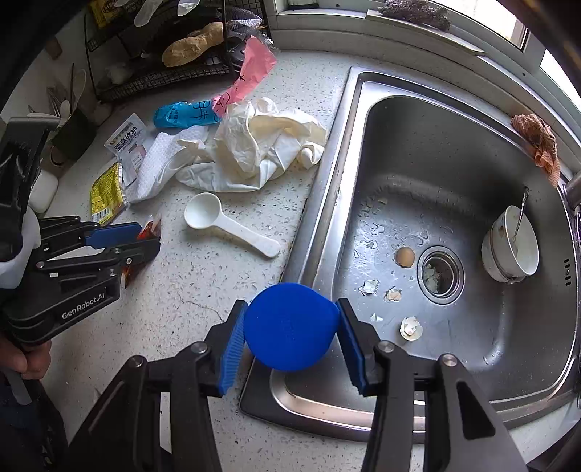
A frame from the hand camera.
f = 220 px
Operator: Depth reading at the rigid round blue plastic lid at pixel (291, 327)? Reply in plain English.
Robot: It's 9.4 centimeters away.
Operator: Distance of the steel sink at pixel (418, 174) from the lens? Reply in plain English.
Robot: The depth is 33.9 centimeters.
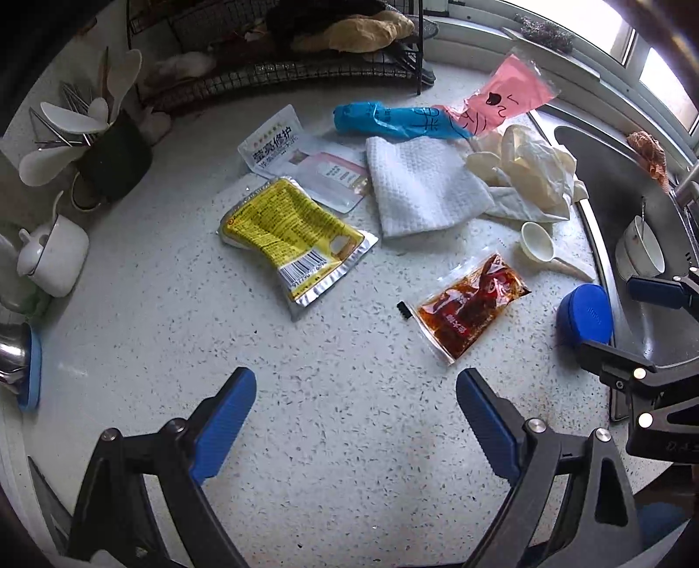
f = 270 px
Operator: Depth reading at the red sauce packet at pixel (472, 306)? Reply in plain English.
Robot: It's 14.0 centimeters away.
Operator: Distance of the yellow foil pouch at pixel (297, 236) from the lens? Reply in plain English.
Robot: The depth is 16.2 centimeters.
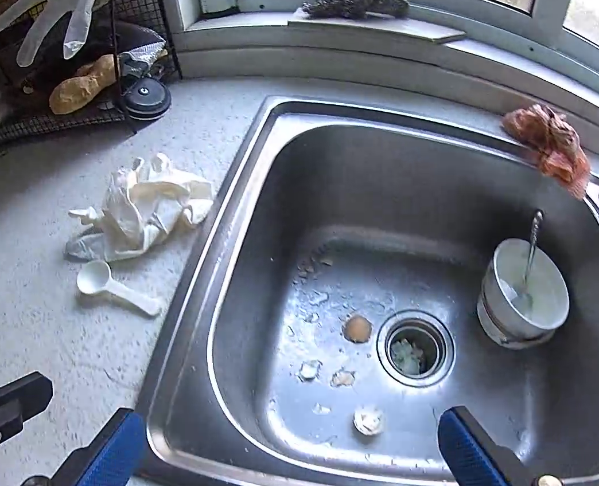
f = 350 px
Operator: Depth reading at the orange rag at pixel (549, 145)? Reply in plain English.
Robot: It's 33.7 centimeters away.
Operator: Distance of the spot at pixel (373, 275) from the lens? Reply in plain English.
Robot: The depth is 47.4 centimeters.
